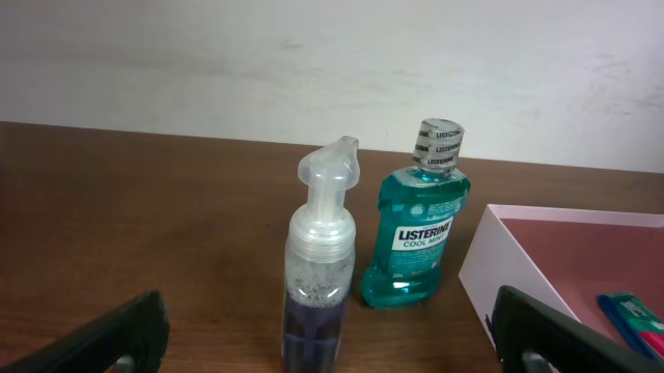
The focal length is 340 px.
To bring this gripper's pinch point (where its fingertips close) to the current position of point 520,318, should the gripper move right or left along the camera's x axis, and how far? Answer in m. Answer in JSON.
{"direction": "right", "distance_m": 0.046}

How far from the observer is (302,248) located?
0.195 metres

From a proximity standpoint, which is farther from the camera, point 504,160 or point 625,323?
point 504,160

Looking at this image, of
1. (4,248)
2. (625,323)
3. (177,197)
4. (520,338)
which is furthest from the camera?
(177,197)

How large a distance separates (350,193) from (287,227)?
0.123m

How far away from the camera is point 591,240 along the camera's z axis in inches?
13.11

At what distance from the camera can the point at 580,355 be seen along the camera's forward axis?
2.46 inches

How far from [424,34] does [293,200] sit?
34.0cm

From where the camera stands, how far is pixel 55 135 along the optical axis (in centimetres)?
55.9

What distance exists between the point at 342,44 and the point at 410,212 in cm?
38.3

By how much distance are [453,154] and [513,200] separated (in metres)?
0.335

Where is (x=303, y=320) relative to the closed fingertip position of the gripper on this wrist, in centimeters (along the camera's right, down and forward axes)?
(-1.8, 5.0, 11.6)

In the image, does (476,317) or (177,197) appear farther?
(177,197)

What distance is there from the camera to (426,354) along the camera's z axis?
0.276 meters

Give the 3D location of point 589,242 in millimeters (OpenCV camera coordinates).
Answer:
(257, 56, 334)

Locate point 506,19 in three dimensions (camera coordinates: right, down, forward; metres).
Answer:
(0.275, -0.267, 0.530)

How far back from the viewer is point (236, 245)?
1.214 feet

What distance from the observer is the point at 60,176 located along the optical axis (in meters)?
0.452

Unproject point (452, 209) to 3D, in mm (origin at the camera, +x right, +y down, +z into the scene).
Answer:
(93, 18, 264)

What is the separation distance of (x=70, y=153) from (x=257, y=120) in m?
0.292

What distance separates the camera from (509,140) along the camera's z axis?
632 millimetres

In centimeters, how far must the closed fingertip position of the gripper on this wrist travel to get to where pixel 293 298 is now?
12.1

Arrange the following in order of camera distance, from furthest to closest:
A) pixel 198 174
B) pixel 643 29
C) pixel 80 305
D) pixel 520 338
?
1. pixel 643 29
2. pixel 198 174
3. pixel 80 305
4. pixel 520 338

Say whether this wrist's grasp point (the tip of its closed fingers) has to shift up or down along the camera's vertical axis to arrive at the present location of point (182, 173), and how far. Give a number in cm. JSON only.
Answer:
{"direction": "up", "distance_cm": 5.4}

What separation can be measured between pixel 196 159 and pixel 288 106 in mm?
178

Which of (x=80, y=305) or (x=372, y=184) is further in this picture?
(x=372, y=184)

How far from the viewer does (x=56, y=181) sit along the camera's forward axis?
1.448 feet
